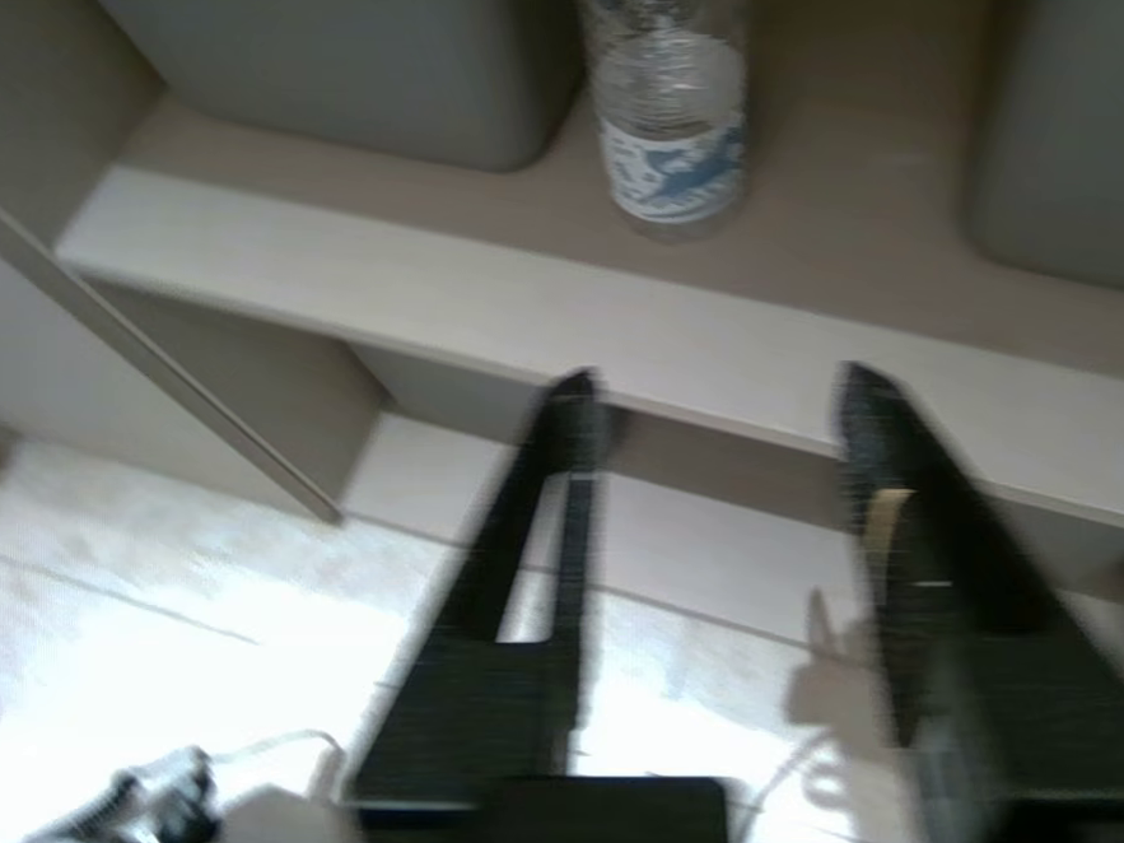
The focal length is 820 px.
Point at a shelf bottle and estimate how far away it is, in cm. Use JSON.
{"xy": [666, 94], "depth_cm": 34.6}
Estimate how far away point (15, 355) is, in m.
0.61
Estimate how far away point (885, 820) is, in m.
0.70
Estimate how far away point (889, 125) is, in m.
0.45
